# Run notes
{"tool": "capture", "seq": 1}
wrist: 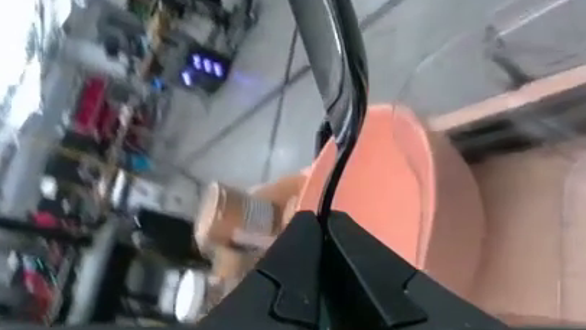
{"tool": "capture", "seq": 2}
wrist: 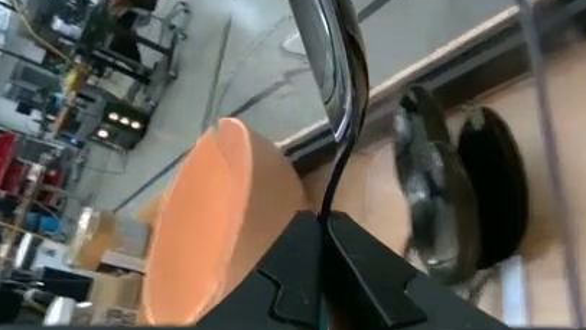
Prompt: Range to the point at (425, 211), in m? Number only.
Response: 0.22

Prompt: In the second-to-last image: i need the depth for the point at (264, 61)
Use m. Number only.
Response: 3.85

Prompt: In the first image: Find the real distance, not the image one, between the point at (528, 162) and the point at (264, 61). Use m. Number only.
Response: 3.70

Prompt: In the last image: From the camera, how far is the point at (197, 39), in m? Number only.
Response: 4.36

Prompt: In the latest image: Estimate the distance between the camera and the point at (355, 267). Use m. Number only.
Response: 0.08

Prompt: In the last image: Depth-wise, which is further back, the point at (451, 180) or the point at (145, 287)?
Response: point at (145, 287)

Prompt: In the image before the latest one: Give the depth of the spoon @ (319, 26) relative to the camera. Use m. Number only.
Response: 0.10

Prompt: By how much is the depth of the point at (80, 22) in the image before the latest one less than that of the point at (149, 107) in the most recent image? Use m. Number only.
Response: 0.63

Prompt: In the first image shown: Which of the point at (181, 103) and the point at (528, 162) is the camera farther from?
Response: point at (181, 103)

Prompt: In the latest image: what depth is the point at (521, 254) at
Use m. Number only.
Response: 0.20

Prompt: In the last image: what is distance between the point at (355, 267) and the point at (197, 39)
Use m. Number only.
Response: 4.54

